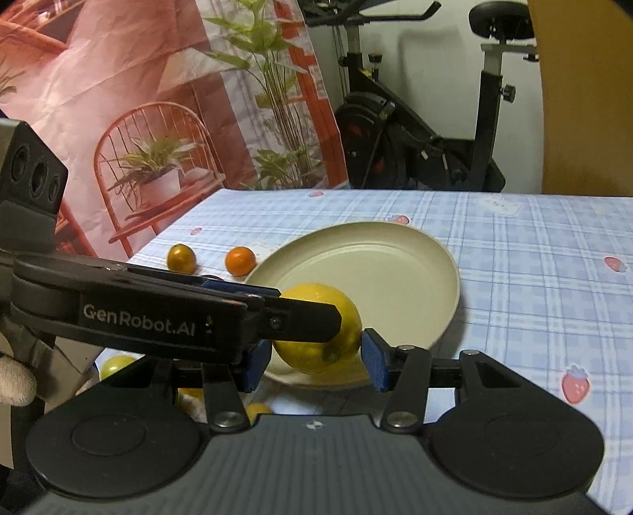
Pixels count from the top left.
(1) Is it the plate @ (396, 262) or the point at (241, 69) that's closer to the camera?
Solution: plate @ (396, 262)
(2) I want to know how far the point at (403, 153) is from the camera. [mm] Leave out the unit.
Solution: 1052
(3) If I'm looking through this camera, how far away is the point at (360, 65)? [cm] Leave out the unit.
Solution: 95.2
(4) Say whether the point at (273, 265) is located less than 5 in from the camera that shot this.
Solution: No.
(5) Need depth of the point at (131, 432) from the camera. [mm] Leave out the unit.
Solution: 44
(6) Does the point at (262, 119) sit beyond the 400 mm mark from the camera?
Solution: Yes.
